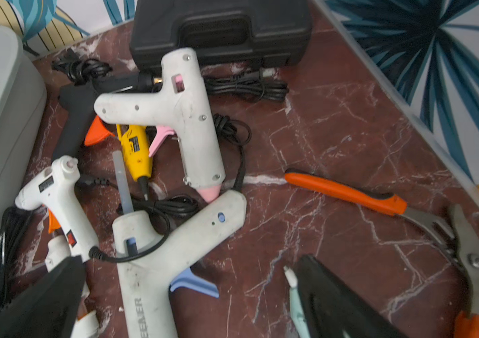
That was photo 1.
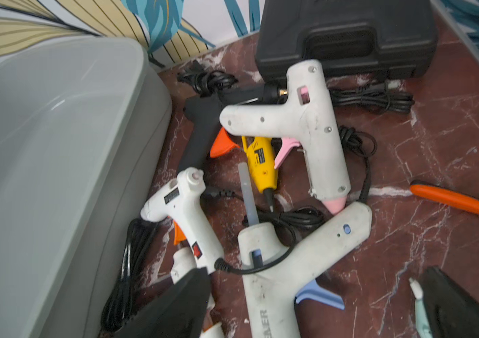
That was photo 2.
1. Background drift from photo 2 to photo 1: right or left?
Left.
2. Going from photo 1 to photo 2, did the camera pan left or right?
Left.
